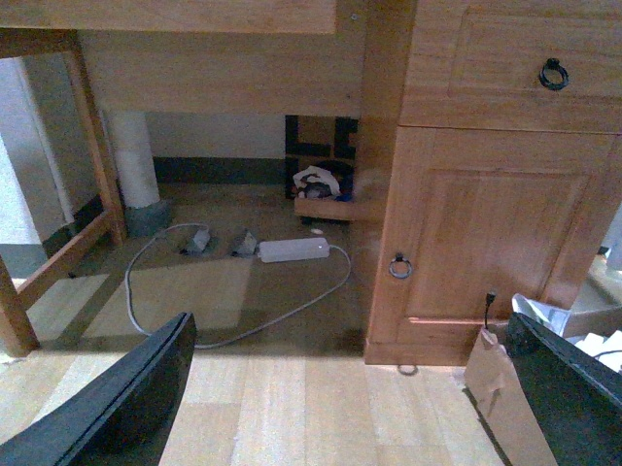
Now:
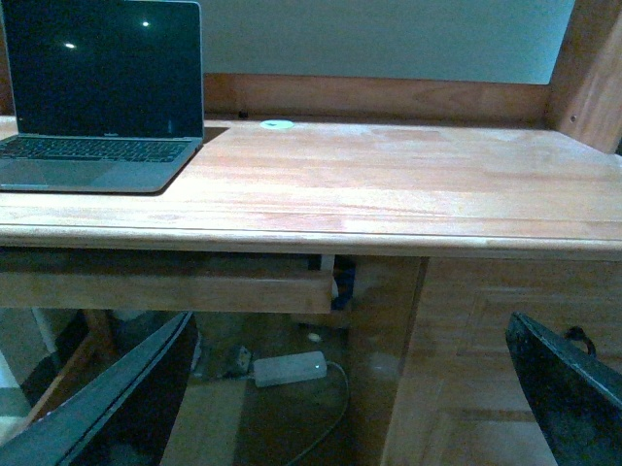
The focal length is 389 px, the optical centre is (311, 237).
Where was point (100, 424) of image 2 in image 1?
on the gripper
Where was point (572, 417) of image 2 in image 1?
on the gripper
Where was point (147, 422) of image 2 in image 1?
on the gripper
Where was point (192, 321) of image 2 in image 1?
on the gripper
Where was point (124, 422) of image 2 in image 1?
on the gripper
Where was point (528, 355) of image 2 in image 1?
on the gripper
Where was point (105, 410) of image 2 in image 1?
on the gripper
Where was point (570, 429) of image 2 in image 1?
on the gripper
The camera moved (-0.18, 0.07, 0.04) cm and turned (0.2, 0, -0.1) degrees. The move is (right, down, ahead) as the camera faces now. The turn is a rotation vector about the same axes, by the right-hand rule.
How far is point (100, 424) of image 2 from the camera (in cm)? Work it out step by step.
Same point in image 1: it moves with the camera, so can't triangulate
Depth ≈ 6.2 cm
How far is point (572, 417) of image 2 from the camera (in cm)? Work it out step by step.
Same point in image 1: it moves with the camera, so can't triangulate
Depth ≈ 7.8 cm
